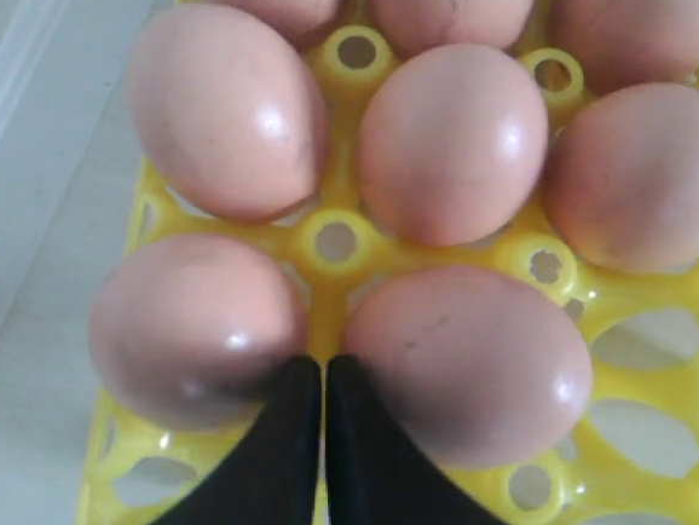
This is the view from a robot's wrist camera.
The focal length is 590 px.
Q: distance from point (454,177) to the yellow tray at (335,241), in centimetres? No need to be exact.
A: 3 cm
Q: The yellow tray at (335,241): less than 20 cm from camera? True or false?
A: true
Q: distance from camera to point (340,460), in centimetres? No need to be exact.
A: 9 cm
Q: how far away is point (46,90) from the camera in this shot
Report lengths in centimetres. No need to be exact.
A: 18 cm
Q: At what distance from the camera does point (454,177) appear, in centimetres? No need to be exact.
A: 12 cm
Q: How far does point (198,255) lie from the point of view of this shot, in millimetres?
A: 114 mm
